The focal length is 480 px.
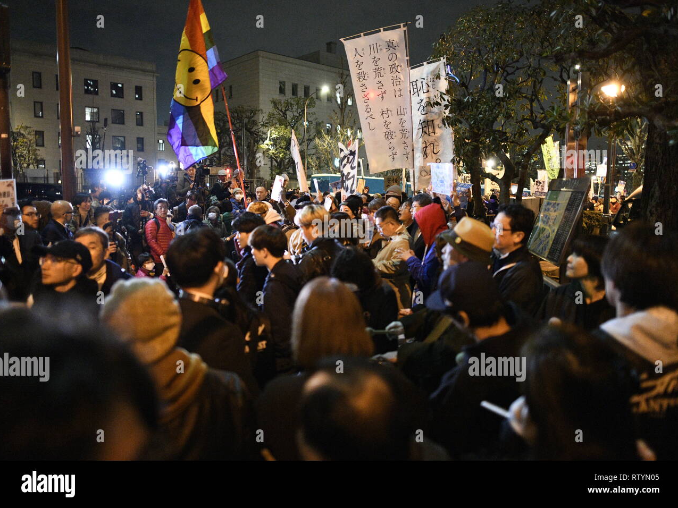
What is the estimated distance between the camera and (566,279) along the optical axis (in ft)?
20.3

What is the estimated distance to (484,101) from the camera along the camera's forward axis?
906 centimetres

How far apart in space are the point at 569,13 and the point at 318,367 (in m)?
5.35

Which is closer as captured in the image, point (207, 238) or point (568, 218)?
point (207, 238)

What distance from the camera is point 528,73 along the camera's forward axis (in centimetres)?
1050

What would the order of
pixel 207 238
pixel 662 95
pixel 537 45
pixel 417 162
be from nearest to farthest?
pixel 207 238 < pixel 662 95 < pixel 417 162 < pixel 537 45

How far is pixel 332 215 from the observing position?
544cm

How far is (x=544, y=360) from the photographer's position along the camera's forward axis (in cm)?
154

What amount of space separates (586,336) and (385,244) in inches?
183

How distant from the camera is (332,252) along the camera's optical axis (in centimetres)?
445

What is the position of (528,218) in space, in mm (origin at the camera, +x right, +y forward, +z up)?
(1663, 4218, 310)

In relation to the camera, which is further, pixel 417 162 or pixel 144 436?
pixel 417 162

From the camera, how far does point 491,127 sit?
366 inches

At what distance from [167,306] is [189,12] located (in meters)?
7.68

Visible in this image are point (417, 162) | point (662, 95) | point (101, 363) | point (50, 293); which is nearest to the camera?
point (101, 363)

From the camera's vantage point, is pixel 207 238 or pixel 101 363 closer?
pixel 101 363

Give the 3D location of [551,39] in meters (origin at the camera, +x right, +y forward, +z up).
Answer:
(4.98, 11.30, 5.05)

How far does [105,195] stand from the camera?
38.2ft

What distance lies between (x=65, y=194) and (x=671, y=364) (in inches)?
349

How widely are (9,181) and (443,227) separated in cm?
541

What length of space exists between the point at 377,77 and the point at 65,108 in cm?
549

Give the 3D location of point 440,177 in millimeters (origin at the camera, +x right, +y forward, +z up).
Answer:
(1930, 9198, 1457)

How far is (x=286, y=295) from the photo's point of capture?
3.74 metres
